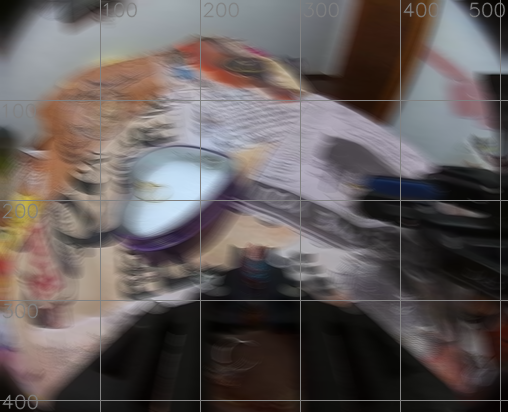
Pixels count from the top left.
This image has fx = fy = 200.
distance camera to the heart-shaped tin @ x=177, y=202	13.3cm
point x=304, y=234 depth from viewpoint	14.1cm
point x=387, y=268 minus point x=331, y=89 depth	-152.9cm
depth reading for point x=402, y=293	9.0cm
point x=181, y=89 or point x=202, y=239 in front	point x=202, y=239
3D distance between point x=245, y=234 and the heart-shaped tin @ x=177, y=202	5.5cm
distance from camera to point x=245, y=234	14.4cm
